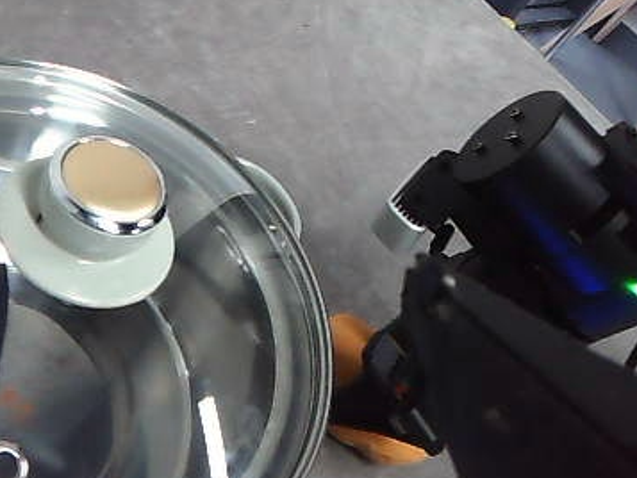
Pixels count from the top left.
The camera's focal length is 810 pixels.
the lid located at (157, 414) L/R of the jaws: Left
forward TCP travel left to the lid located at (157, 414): 0.204 meters
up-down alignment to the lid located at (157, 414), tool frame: Down by 0.200 meters
